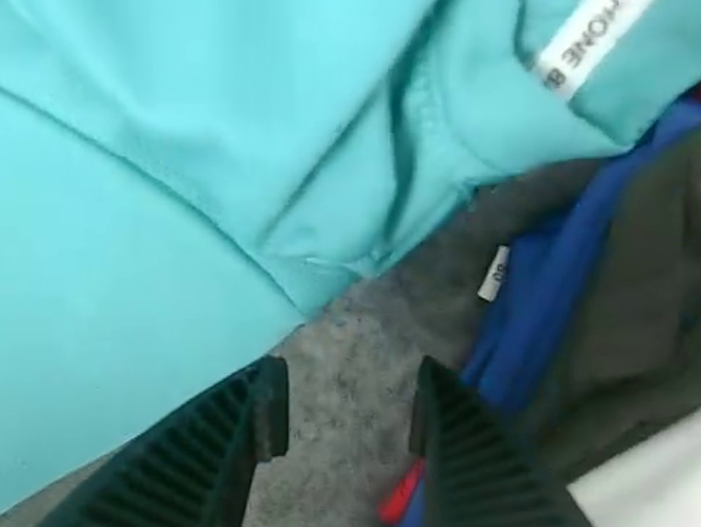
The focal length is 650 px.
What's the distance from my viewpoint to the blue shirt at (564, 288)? Approximately 13 cm.
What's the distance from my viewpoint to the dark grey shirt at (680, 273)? Approximately 11 cm.
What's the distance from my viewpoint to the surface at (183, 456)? Approximately 10 cm.
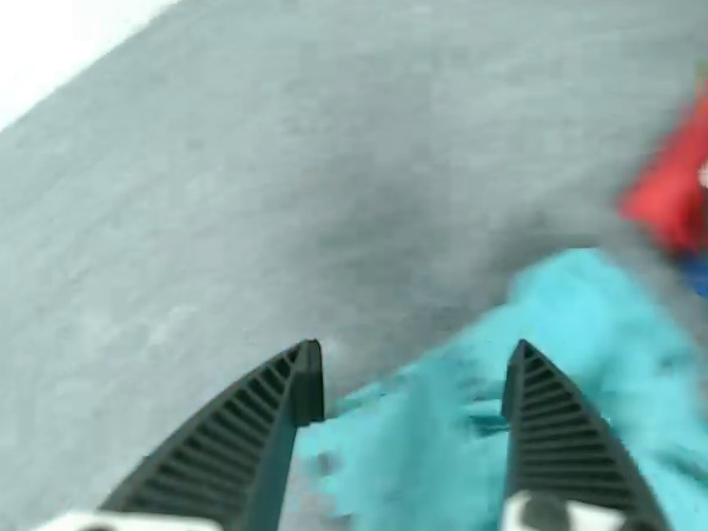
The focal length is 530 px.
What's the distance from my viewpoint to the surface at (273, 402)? Approximately 11 cm.
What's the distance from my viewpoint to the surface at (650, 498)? Approximately 8 cm.
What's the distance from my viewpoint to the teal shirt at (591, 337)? Approximately 23 cm.
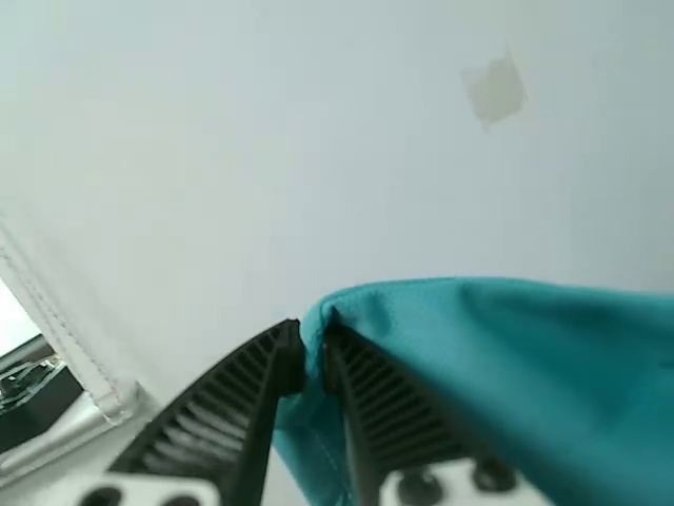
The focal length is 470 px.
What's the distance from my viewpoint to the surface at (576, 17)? Approximately 51 cm.
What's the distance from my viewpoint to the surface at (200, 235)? Approximately 56 cm.
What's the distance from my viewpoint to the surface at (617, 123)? Approximately 54 cm.
